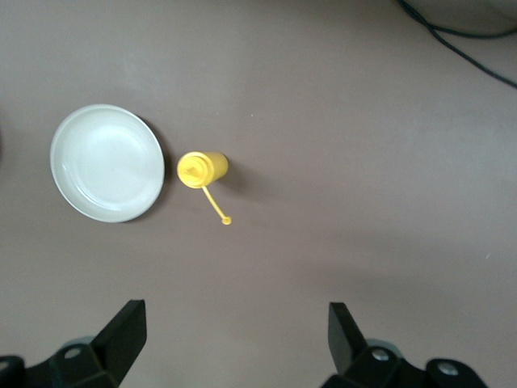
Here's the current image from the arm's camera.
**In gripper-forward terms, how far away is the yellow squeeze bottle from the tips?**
Approximately 0.244 meters.

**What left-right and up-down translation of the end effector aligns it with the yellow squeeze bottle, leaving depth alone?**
Left 0.064 meters and up 0.065 meters.

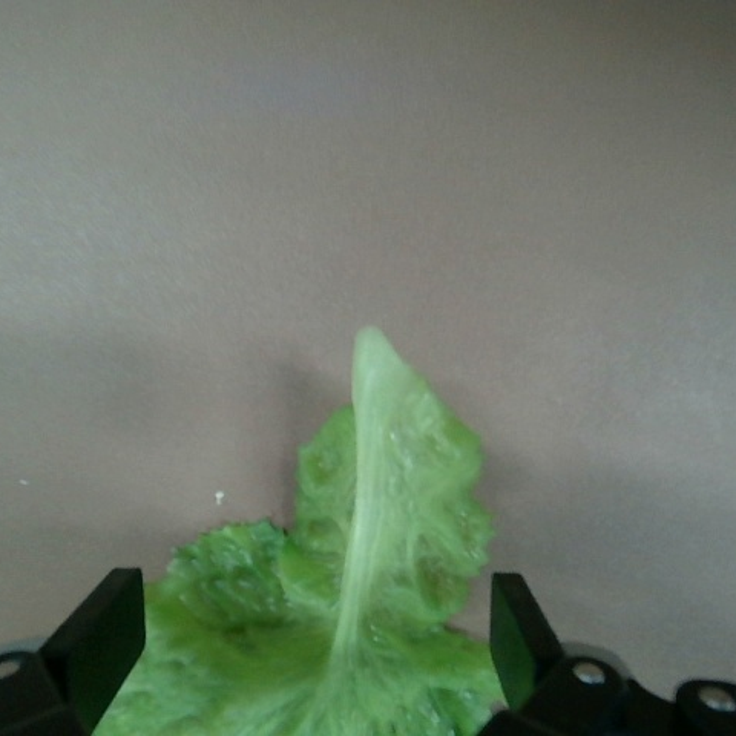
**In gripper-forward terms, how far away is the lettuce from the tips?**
Approximately 0.006 meters.

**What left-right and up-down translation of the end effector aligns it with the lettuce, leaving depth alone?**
Left 0.005 meters and down 0.016 meters.

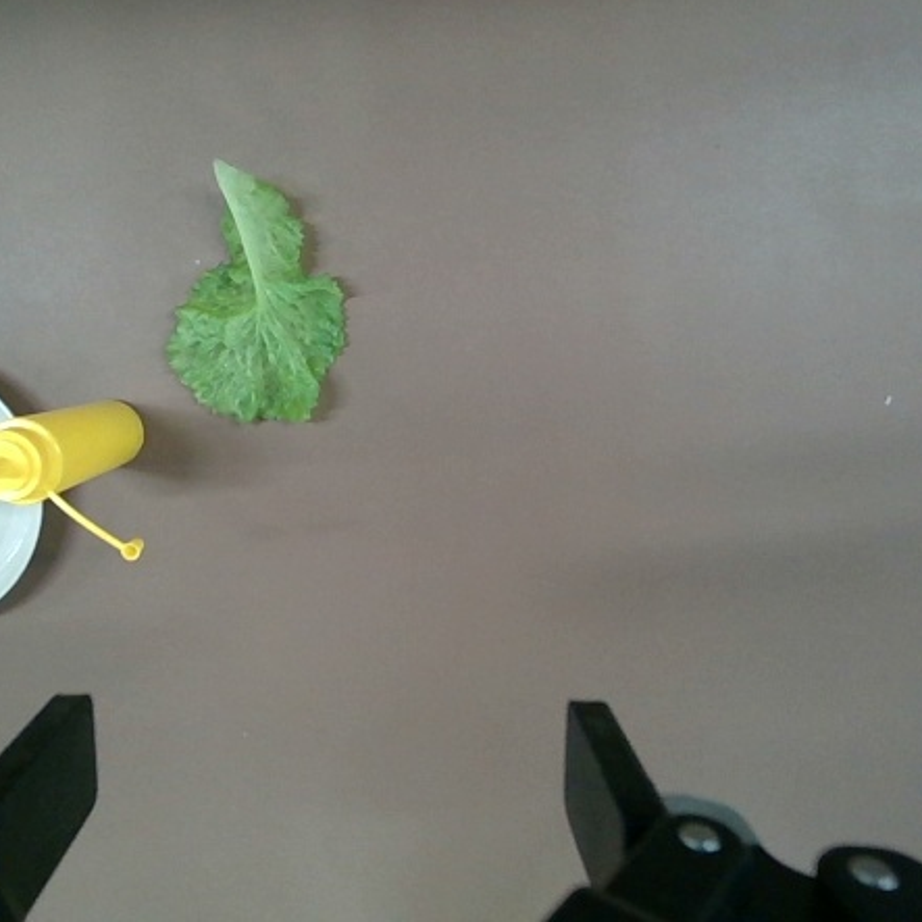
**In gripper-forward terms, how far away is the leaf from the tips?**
Approximately 0.389 meters.

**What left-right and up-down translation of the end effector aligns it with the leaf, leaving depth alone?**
Left 0.075 meters and up 0.074 meters.

